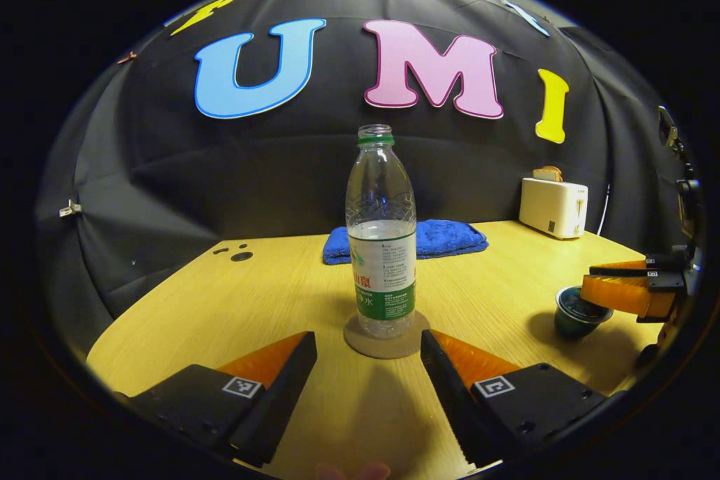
Question: Is the bottle more than 1 centimetre wide, edge to edge? True or false?
Answer: True

Question: I need the actual distance from the bottle seen at [379, 205] to the white toaster seen at [553, 200], not the on-screen one. Answer in a sentence.
Answer: The distance separating the bottle seen at [379, 205] and the white toaster seen at [553, 200] is roughly 27.4 centimetres.

Question: Identify whichever of the round coaster and the white toaster lies farther from the camera. Answer in a sentence.
Answer: Of the round coaster and the white toaster, the one sitting further away is the white toaster.

